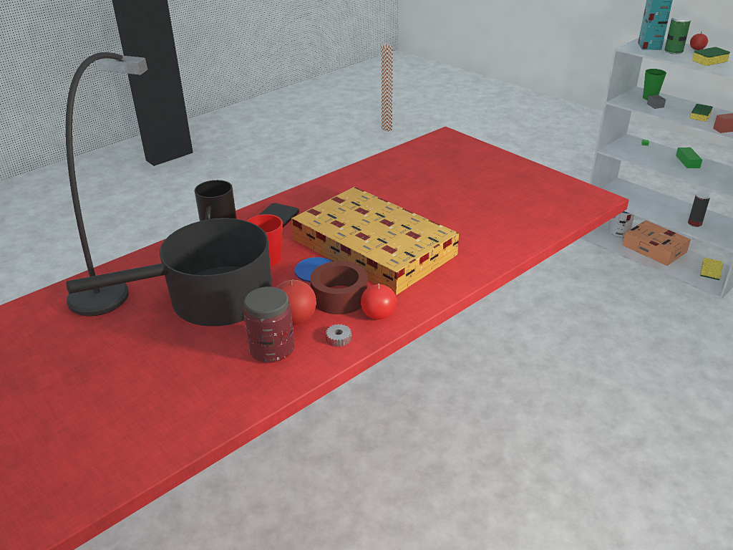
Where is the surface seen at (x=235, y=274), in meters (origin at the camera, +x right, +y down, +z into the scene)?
(-0.231, -0.001, 1.256)

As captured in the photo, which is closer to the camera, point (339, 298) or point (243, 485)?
point (339, 298)

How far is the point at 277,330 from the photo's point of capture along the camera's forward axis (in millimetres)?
1181

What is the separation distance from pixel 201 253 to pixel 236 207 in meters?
2.05

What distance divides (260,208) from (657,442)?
142.8 centimetres

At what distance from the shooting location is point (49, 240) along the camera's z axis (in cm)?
320.5

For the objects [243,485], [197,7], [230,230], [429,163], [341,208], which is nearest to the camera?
[230,230]

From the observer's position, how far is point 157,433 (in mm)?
1094

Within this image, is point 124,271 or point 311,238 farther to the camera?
point 311,238

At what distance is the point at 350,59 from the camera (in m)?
5.08

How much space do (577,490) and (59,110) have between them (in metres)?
3.19

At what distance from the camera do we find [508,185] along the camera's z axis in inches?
68.56

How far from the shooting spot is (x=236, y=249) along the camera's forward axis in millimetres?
1437

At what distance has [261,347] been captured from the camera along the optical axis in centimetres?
119.8

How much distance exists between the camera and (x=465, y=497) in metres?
2.03

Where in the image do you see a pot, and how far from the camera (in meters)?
[203, 258], 1.435 meters

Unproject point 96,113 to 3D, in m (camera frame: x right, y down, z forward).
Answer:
(-1.488, -0.891, 3.916)

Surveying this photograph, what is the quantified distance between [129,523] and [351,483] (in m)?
0.63
